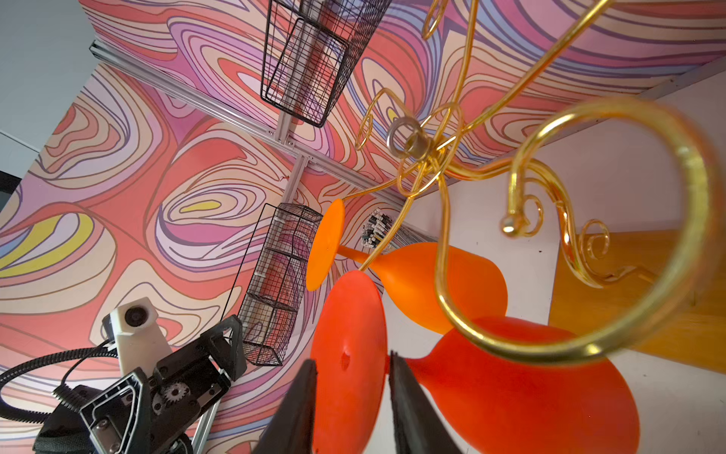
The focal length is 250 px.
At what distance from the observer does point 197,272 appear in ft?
2.223

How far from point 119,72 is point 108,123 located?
5.54 inches

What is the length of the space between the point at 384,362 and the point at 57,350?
83.8 cm

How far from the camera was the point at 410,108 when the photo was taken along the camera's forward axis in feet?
1.777

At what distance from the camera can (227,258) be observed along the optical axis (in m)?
0.707

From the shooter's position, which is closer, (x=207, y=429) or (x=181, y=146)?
(x=207, y=429)

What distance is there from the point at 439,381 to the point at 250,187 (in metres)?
0.732

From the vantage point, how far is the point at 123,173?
0.651m

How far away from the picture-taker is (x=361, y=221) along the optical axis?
87.1 cm

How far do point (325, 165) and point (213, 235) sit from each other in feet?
1.261

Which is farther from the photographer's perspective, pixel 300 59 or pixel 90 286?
pixel 90 286

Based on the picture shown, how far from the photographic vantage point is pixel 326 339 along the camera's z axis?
0.138 meters

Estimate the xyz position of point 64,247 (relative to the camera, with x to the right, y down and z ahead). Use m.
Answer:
(-0.663, 0.045, 0.592)

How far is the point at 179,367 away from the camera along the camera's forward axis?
27.7cm

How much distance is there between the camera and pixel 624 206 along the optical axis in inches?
12.59

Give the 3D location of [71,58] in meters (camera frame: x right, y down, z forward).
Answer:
(-0.657, -0.377, 0.602)

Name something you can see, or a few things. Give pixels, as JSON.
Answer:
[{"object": "red wine glass", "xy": [511, 392]}, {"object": "gold wire wine glass rack", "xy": [433, 157]}]

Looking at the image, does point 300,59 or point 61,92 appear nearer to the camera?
point 300,59
